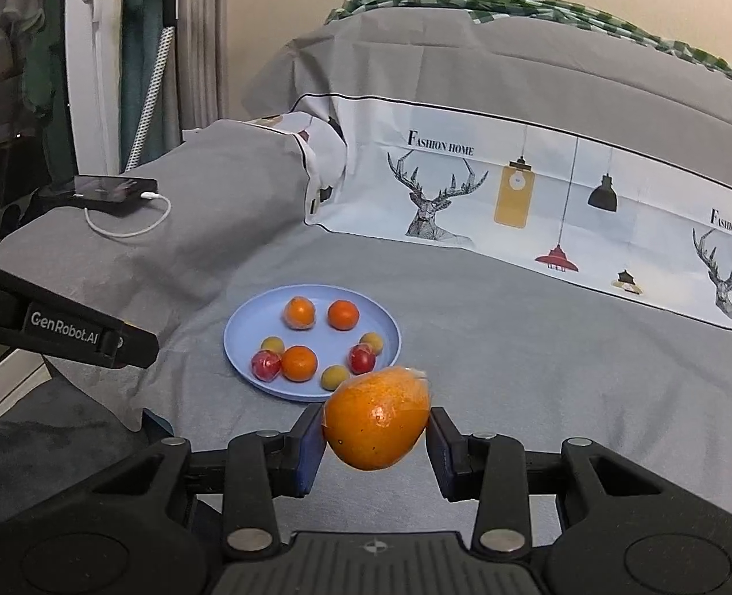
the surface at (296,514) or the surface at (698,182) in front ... the surface at (296,514)
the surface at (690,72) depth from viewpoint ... 0.57 m
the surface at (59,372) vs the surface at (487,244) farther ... the surface at (487,244)
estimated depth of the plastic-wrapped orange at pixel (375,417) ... 0.12 m
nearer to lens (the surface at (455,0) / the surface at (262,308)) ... the surface at (262,308)
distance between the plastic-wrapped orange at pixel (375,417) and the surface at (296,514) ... 0.25 m
